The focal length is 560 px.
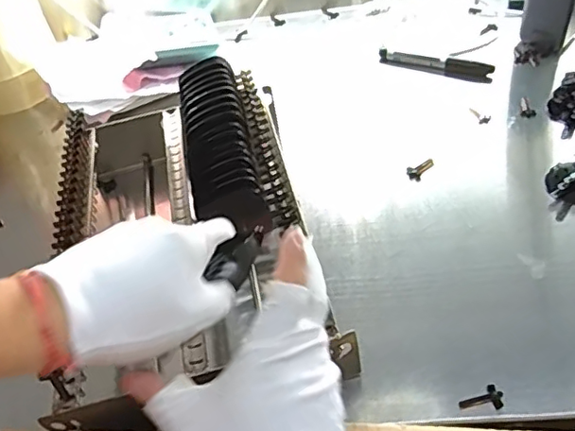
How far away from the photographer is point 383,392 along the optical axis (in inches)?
15.54

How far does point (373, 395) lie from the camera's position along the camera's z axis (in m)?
0.39

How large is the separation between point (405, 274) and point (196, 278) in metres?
0.22

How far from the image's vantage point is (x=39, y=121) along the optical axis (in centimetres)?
69.3

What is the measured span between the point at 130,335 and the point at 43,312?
0.04m

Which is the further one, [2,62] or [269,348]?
[2,62]

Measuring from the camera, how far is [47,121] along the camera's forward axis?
2.270 ft

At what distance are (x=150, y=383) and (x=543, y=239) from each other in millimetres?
341

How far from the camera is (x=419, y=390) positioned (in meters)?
0.40

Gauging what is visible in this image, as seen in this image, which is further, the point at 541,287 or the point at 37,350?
the point at 541,287

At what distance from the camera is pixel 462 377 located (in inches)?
15.67

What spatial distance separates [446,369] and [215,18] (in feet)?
2.02

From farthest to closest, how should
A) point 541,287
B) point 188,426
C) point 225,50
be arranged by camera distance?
point 225,50 > point 541,287 > point 188,426

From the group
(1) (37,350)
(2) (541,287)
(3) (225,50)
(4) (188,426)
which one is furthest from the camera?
(3) (225,50)

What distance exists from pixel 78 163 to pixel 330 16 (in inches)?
17.57

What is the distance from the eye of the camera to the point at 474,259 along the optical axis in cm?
46.4

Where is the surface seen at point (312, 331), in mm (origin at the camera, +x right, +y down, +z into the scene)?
(14, 63, 304)

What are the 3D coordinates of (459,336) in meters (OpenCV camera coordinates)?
(0.129, 0.091, 0.421)

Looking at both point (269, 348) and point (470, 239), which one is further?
point (470, 239)

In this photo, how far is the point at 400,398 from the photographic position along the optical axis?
39.1cm

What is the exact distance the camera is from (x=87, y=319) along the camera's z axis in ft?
0.86

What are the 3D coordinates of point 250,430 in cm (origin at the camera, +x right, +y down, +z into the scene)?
(-1.8, 10.2, 26.6)

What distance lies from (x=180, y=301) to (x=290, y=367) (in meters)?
0.07
